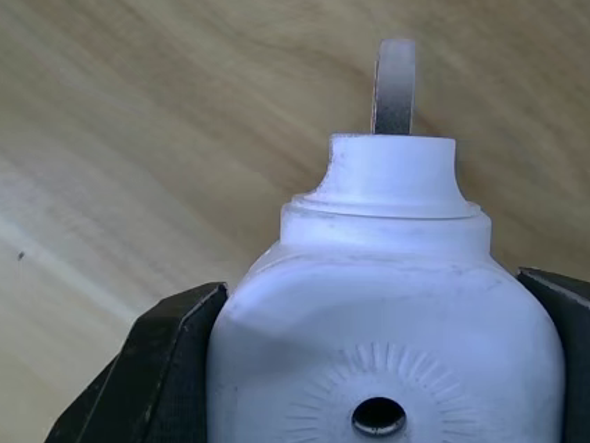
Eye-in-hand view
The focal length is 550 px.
Which sits closer to the camera, pixel [81, 306] or pixel [540, 314], in this frame?
pixel [540, 314]
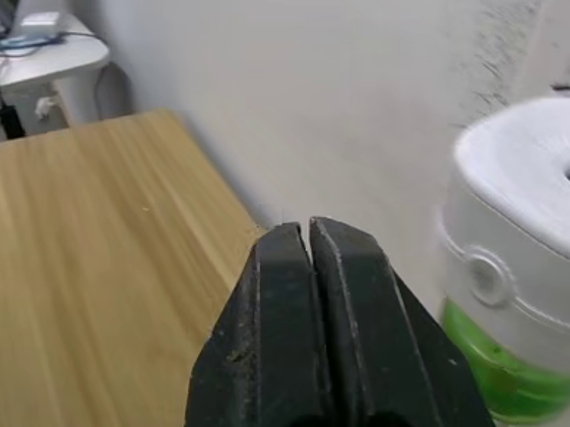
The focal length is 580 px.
Which sits closer to the camera, pixel [130, 347] or pixel [0, 104], in this frame?
pixel [130, 347]
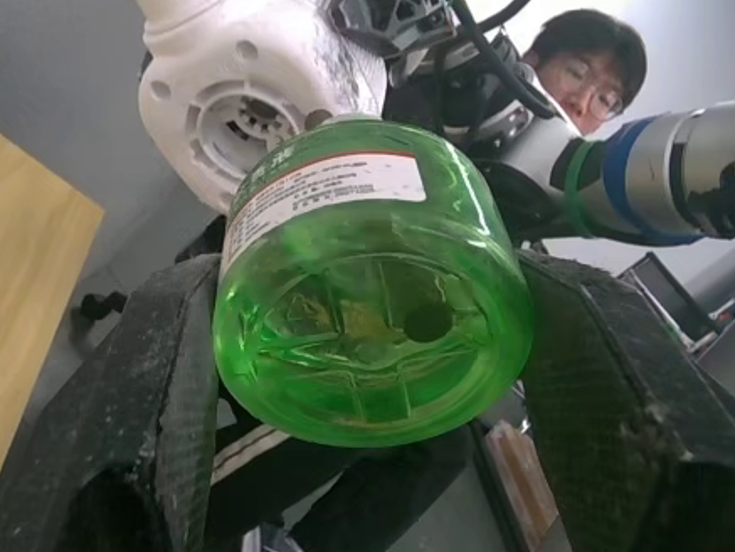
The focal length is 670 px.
Which sits closer to the camera, pixel [380, 359] or pixel [216, 145], in this frame?
pixel [380, 359]
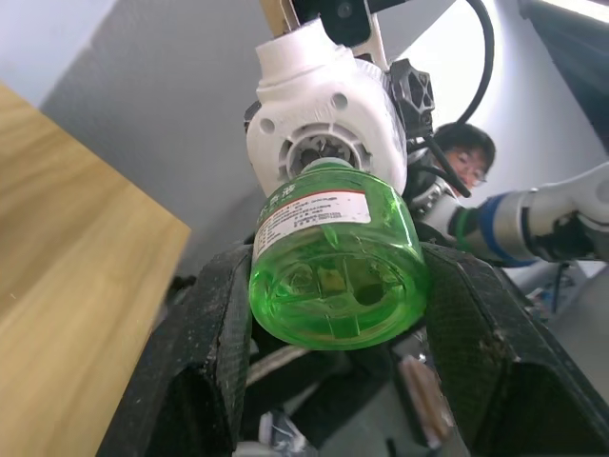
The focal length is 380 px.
Which sits closer to the camera, pixel [223, 395] or pixel [153, 248], in this frame?
pixel [223, 395]
